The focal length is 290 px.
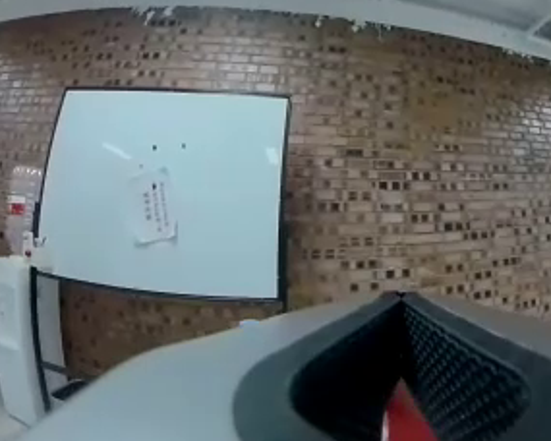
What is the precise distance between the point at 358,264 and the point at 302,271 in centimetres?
30.0

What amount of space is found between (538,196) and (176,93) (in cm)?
230.1

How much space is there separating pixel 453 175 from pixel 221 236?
1337mm

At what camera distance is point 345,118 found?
161.1 cm

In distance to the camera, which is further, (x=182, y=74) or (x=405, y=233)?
(x=182, y=74)

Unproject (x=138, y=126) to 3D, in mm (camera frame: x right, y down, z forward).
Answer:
(-669, -408, 1403)

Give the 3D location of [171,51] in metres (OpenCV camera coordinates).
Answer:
(-0.731, -1.010, 1.755)

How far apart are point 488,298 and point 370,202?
38.14 inches

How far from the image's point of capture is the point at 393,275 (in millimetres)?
1543

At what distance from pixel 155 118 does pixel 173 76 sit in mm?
516

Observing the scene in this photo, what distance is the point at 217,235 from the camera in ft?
4.38

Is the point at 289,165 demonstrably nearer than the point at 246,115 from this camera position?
No

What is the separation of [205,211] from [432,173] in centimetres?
124.4

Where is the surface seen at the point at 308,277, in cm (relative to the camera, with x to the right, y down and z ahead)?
(16.3, 30.2, 158.8)

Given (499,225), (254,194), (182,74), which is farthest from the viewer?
(182,74)

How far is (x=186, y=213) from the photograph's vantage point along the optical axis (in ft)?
4.45

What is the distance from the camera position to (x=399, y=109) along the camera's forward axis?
5.186 feet

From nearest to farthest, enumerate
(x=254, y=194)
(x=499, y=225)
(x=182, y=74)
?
(x=254, y=194) < (x=499, y=225) < (x=182, y=74)

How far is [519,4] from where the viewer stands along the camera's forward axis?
4.500ft

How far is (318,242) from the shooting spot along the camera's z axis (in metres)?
1.59

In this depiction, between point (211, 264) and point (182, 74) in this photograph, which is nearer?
point (211, 264)

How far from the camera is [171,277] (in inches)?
53.17

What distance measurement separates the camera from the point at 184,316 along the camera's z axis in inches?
65.95
